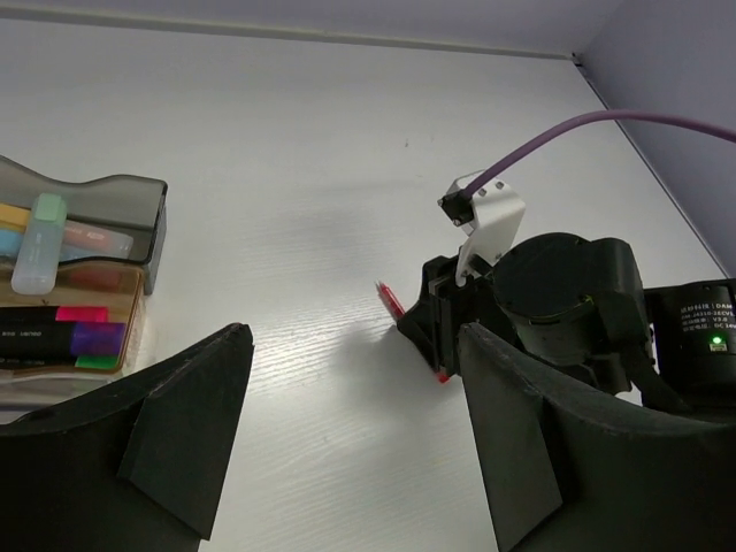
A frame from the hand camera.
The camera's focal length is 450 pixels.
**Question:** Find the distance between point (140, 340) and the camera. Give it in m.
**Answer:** Around 0.360 m

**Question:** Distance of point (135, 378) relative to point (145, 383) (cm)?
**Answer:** Around 0.5 cm

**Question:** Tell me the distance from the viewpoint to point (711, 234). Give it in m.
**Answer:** Around 0.740 m

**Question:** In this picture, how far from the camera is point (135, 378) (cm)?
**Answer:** Around 9.6 cm

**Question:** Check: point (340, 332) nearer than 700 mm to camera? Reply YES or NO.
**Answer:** YES

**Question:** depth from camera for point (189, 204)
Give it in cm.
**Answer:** Around 43.1 cm

